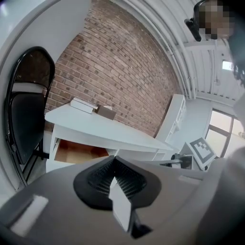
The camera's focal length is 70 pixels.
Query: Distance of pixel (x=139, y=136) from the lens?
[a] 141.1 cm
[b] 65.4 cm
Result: [b]
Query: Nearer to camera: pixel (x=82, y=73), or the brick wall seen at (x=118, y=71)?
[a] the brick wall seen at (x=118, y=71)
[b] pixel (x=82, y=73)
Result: [b]
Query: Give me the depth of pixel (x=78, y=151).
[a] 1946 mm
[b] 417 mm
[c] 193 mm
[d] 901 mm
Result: [b]
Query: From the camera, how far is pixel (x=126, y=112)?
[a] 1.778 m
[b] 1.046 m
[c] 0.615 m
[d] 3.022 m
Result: [b]
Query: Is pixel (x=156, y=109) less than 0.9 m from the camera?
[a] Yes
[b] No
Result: [b]
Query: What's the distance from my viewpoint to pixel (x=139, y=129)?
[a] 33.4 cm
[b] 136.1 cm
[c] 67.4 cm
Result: [b]
